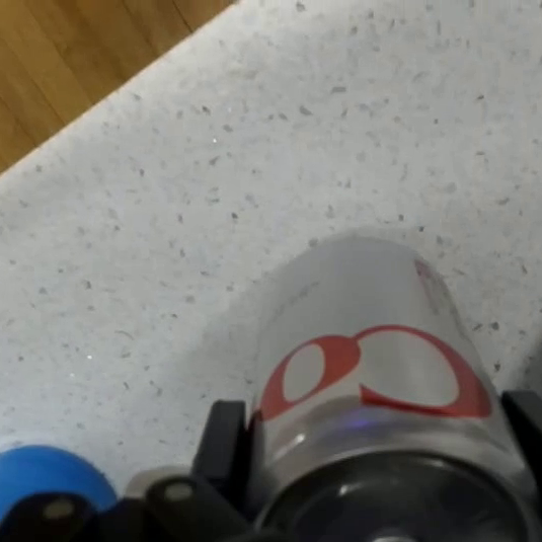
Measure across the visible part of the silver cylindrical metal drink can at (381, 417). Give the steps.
True span ≈ 4.9 cm
Edges: (255, 417), (504, 417)
Span in the image = 504 − 255 = 249 px
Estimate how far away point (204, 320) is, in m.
0.243
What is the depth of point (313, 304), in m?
0.181
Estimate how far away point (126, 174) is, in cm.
22.4
